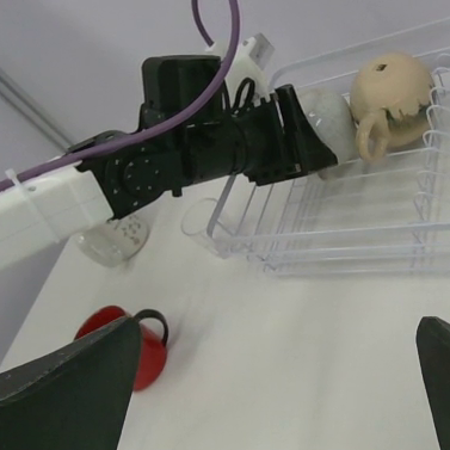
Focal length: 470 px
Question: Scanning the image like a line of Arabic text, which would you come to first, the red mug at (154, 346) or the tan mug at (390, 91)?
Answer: the tan mug

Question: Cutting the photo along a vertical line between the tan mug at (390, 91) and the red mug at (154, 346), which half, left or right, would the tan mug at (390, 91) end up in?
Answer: right

